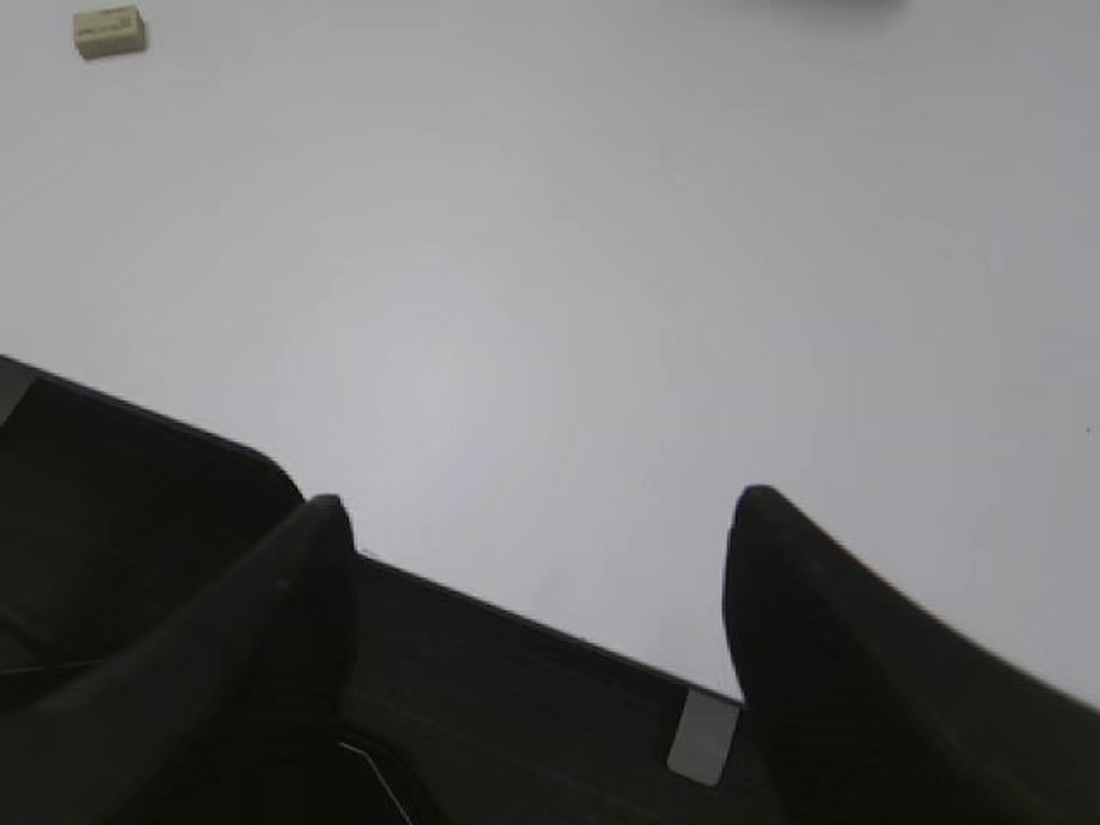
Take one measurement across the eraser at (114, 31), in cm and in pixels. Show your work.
Physical span ≈ 3.3 cm
Edge pixels: (75, 38), (144, 27)
Span in the image = √((144 − 75)² + (38 − 27)²) = 70 px
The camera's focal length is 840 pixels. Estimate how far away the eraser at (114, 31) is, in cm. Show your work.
Distance from the camera = focal length × physical span ÷ span in the image = 840 × 3.3 ÷ 70 = 39.6 cm
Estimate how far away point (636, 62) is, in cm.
42.9
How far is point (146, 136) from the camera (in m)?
0.40
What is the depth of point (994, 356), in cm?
36.4
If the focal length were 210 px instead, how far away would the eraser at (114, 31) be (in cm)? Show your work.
Distance from the camera = focal length × physical span ÷ span in the image = 210 × 3.3 ÷ 70 = 9.9 cm
